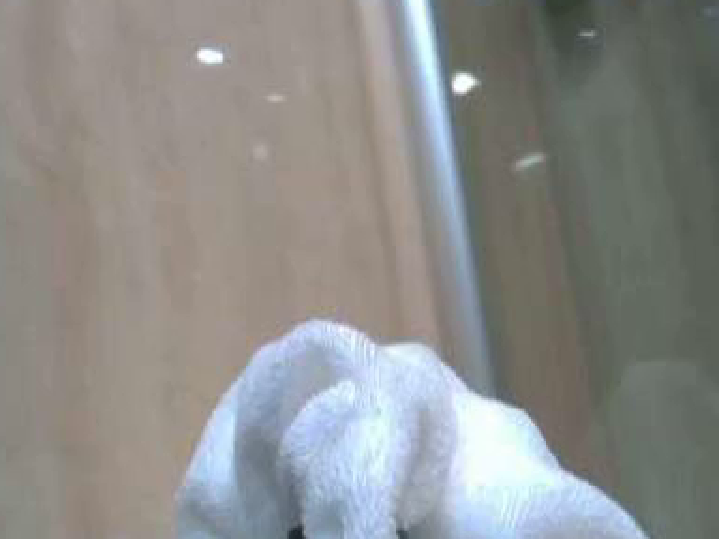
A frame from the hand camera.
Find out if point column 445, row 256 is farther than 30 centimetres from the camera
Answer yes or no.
Yes
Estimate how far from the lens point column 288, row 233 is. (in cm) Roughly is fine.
Somewhere near 46 centimetres.
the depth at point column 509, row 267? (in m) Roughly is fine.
0.61 metres from the camera.
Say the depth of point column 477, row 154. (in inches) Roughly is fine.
About 26 inches from the camera.
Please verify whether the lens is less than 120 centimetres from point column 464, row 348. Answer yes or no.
Yes
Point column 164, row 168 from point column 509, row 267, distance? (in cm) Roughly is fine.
Looks like 36 centimetres.
